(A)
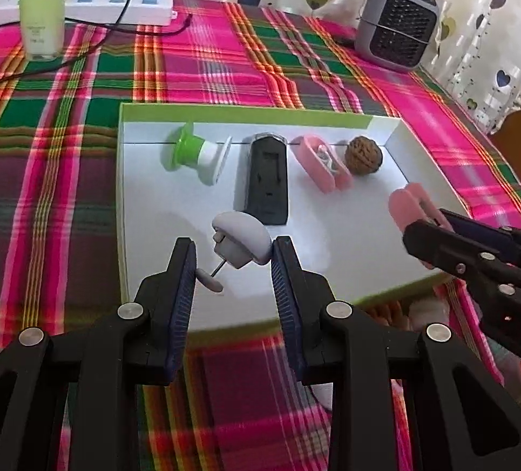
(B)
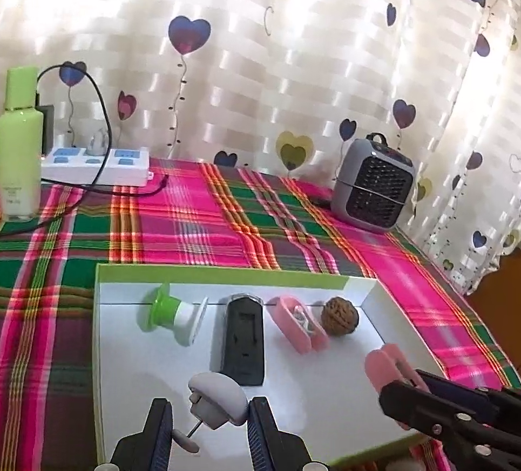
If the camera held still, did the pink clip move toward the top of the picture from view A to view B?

No

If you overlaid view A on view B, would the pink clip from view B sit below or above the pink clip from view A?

Below

